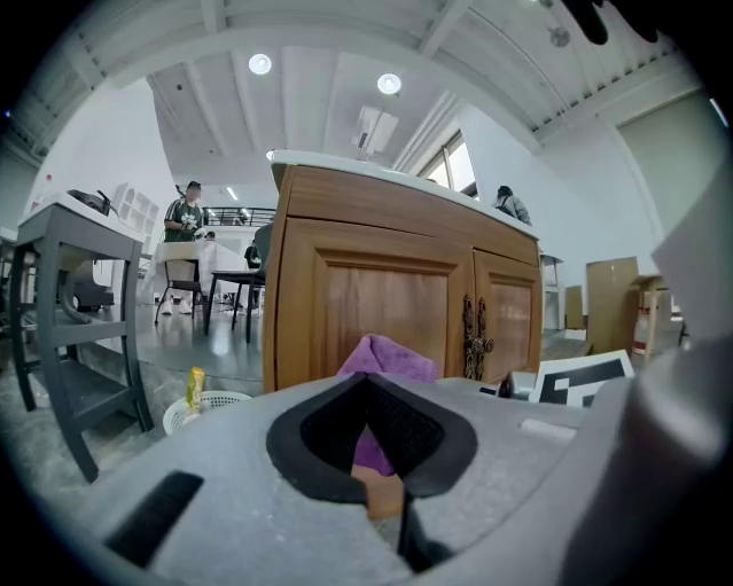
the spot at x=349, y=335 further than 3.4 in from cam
yes
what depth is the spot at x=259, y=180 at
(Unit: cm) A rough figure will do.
about 495 cm
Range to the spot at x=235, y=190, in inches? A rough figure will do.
about 193 in
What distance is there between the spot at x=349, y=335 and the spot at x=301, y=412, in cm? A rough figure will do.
about 13 cm
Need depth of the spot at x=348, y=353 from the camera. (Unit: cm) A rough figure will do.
about 20 cm
